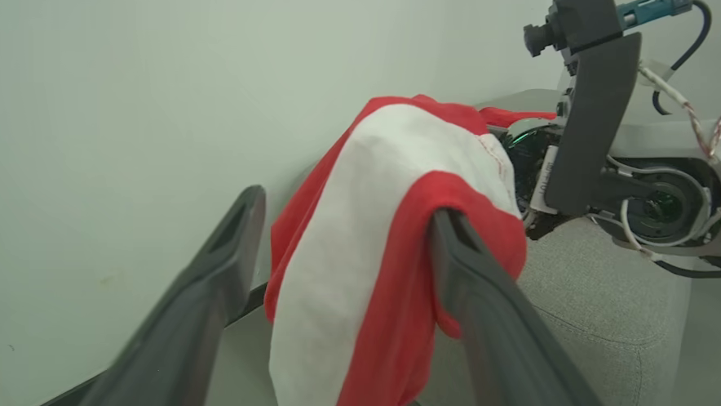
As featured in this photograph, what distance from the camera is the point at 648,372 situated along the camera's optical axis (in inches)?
16.36

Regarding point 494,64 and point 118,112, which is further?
point 494,64

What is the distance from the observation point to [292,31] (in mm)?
556

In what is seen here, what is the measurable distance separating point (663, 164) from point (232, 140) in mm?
505

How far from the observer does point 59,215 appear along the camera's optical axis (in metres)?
0.430

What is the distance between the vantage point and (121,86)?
1.358 feet

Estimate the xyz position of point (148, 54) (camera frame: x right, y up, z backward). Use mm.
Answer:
(-239, 167, -419)

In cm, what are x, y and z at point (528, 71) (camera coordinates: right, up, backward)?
(60.4, 46.9, -139.1)

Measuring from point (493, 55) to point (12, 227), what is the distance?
3.785 ft

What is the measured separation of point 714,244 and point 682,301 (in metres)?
0.377

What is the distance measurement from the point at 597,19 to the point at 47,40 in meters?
0.449

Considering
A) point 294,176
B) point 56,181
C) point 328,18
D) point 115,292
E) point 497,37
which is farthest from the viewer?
point 497,37

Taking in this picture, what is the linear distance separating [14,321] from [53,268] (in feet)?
0.241

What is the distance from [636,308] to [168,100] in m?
0.582

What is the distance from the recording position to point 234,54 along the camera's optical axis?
502 millimetres

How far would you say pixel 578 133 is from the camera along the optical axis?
0.655ft

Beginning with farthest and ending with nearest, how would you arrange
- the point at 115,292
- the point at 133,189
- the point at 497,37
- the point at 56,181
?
the point at 497,37 → the point at 115,292 → the point at 133,189 → the point at 56,181

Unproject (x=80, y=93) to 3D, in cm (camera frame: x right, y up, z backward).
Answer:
(-29.3, 11.3, -38.6)

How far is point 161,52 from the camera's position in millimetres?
429

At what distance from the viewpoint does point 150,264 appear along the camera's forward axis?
22.00 inches

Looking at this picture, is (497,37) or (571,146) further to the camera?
(497,37)

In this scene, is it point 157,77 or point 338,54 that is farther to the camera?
point 338,54

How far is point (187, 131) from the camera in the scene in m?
0.504
